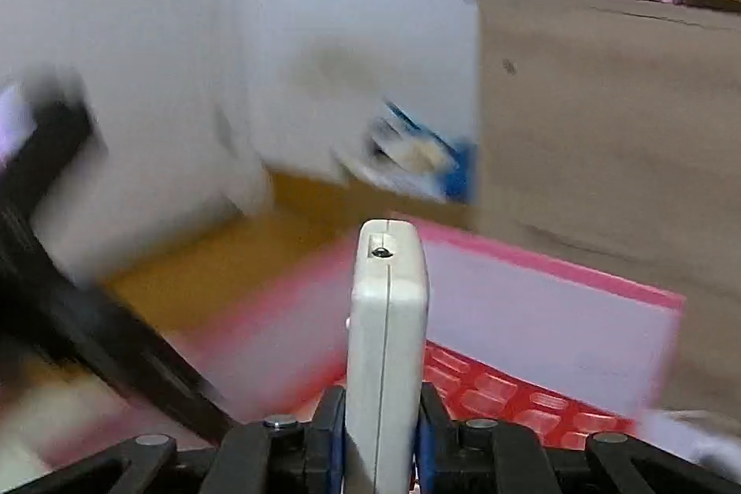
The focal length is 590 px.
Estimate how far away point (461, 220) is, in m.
0.892
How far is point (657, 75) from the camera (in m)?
0.549
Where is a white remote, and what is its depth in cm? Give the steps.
Position in the image: (382, 294)
Opposite edges: (346, 390), (418, 394)
Size in the image = √((418 - 346)² + (394 - 390)²) = 72 px
Actual size ≈ 1.3 cm
Distance from the camera = focal length × actual size / size in the image = 590 × 1.3 / 72 = 10.7 cm
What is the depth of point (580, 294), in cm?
33.9
